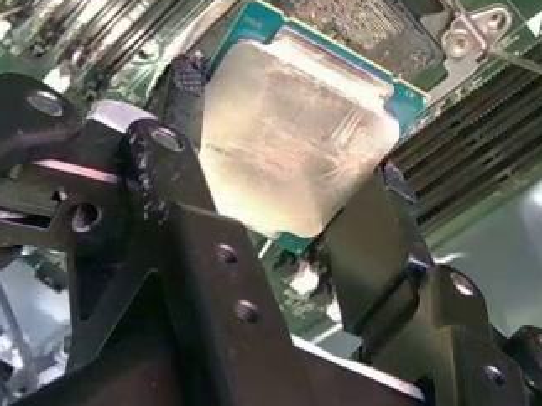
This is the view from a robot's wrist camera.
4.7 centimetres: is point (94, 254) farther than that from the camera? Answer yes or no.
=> Yes.
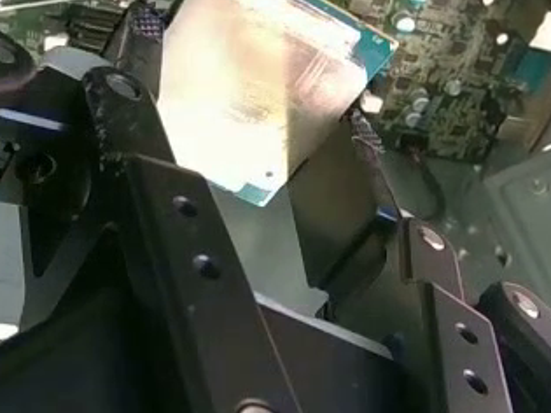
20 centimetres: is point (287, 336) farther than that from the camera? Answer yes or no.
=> No.
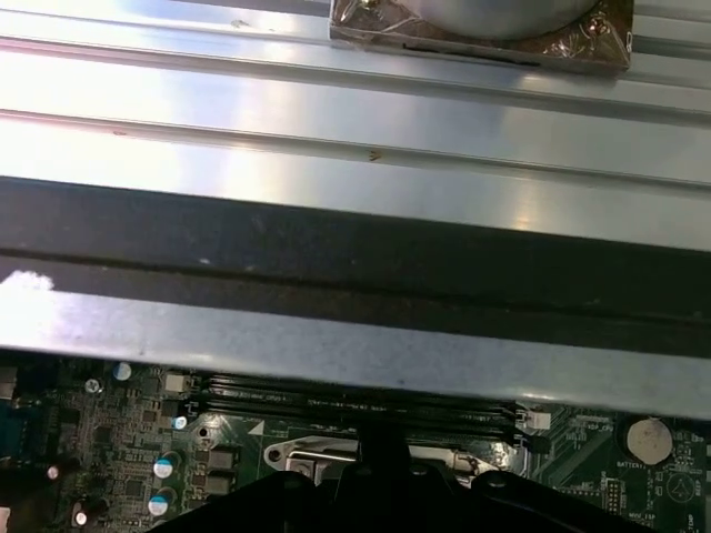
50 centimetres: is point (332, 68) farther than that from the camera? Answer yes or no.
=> No.
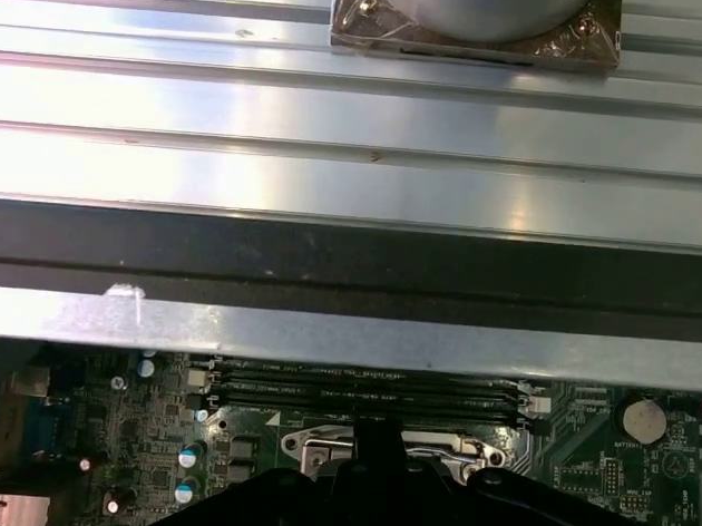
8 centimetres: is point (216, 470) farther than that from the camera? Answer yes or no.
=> Yes.
